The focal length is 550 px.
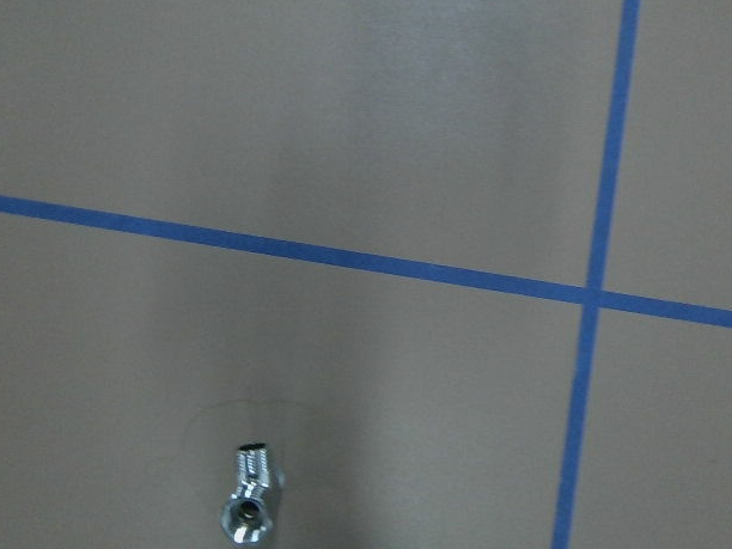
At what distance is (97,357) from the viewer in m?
0.333

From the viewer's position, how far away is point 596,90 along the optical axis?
1.069 ft

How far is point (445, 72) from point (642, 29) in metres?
0.120

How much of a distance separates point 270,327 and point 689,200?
0.854ft

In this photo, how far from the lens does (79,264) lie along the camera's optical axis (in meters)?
0.334

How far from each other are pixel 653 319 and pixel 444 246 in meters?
0.131

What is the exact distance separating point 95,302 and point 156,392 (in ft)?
0.216

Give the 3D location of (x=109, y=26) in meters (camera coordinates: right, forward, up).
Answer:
(-0.155, 0.334, 0.150)

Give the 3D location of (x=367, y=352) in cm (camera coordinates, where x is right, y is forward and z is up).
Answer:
(0.1, 33.0, -4.6)

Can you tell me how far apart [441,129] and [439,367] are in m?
0.142

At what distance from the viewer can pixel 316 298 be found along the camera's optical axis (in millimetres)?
330

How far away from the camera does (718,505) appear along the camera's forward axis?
1.065 ft

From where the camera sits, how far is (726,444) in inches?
12.77

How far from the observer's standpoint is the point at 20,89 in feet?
1.099

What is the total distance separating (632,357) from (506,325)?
77mm

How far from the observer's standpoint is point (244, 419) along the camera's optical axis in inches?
13.05

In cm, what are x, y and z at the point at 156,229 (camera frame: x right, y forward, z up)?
(-12.6, 33.2, 2.7)

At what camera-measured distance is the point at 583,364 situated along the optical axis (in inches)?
12.86
